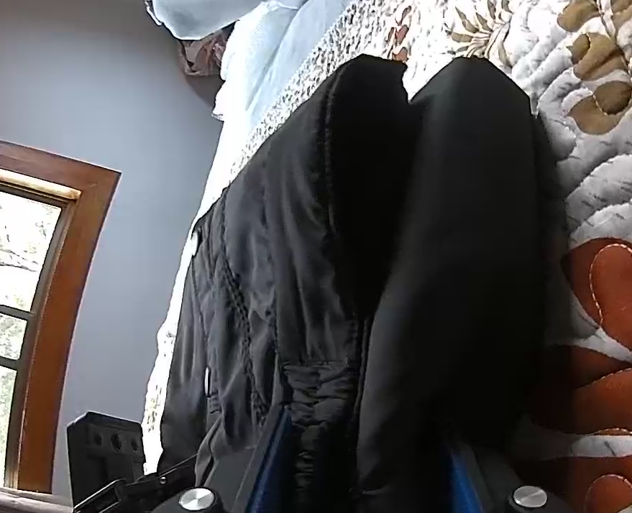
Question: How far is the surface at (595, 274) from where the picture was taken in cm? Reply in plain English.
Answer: Close to 10.5 cm.

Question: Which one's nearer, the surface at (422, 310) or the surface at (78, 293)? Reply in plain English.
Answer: Going with the surface at (422, 310).

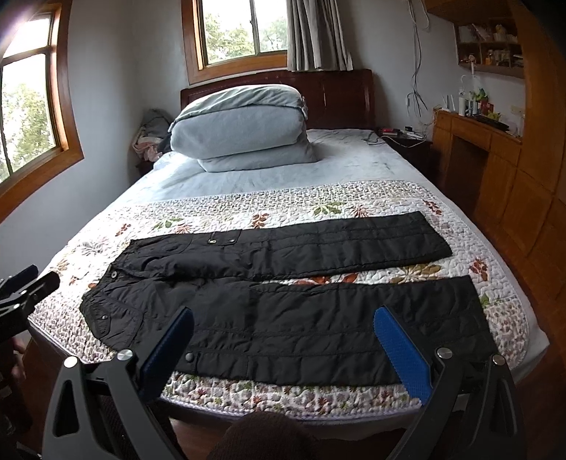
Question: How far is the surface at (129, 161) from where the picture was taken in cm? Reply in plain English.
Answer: Close to 174.3 cm.

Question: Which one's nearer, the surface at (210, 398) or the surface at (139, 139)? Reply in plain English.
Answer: Going with the surface at (210, 398).

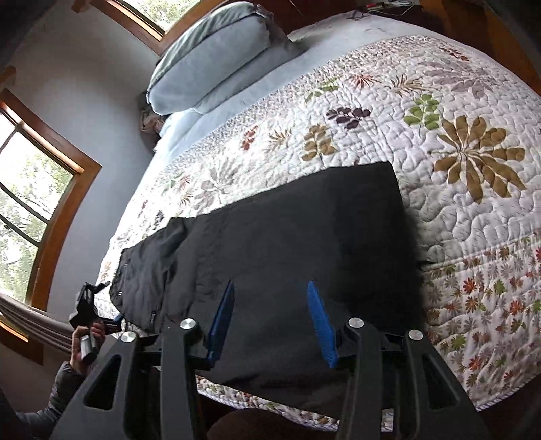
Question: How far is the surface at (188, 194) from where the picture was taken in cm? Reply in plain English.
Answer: Close to 54.5 cm.

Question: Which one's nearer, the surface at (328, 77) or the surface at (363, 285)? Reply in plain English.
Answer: Going with the surface at (363, 285).

